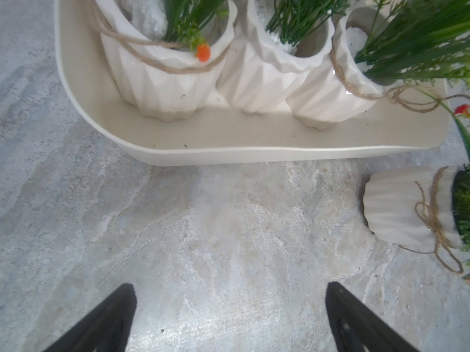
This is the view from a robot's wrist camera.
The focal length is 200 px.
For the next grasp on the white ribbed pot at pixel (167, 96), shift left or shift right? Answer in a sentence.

The answer is left.

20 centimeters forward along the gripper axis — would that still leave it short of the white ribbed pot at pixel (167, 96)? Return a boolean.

False

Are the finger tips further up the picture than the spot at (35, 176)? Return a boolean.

False.

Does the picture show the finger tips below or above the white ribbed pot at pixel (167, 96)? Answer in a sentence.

The finger tips appear below the white ribbed pot at pixel (167, 96) in the picture.

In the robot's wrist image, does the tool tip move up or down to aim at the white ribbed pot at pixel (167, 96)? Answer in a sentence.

Shift up.

